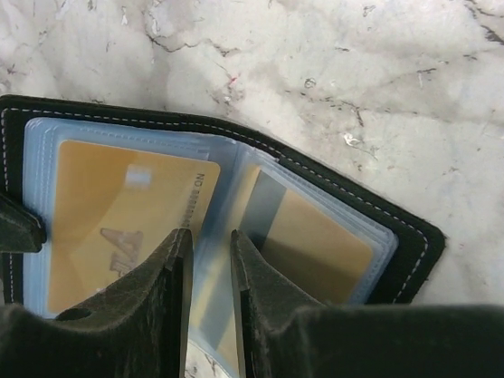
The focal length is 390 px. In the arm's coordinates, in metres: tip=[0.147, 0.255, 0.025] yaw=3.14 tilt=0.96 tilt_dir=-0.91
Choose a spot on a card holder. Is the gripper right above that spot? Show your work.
Card holder: at (404, 233)
Spot straight below the gripper: (223, 235)
Gap right in the image: about 0.065 m
Gap up in the image: about 0.011 m
Image right, in the arm's axes = (cos(yaw), sin(yaw)) = (cos(3.14), sin(3.14)) = (-1.000, 0.002)
Image up, in the arm's axes = (-sin(yaw), cos(yaw)) = (-0.002, -1.000)
Move = gap right * image right + gap up * image up = 0.065 * (-1.000, 0.002) + 0.011 * (-0.002, -1.000) = (-0.065, -0.011) m
New position = tip + move = (0.147, 0.255) + (-0.065, -0.011) = (0.082, 0.244) m
Distance to move = sqrt((-0.065)^2 + (-0.011)^2) = 0.066 m
Lined up (within 0.02 m)? 0.066 >= 0.02, so no
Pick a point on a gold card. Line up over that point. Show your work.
Gold card: at (109, 208)
Spot straight below the gripper: (223, 235)
Gap right in the image: about -0.022 m
Gap up in the image: about 0.013 m
Image right, in the arm's axes = (cos(yaw), sin(yaw)) = (cos(3.14), sin(3.14)) = (-1.000, 0.002)
Image up, in the arm's axes = (-sin(yaw), cos(yaw)) = (-0.002, -1.000)
Move = gap right * image right + gap up * image up = -0.022 * (-1.000, 0.002) + 0.013 * (-0.002, -1.000) = (0.022, -0.013) m
New position = tip + move = (0.147, 0.255) + (0.022, -0.013) = (0.169, 0.242) m
Distance to move = sqrt(0.022^2 + (-0.013)^2) = 0.026 m
Lined up to begin with (within 0.02 m)? 0.026 >= 0.02, so no
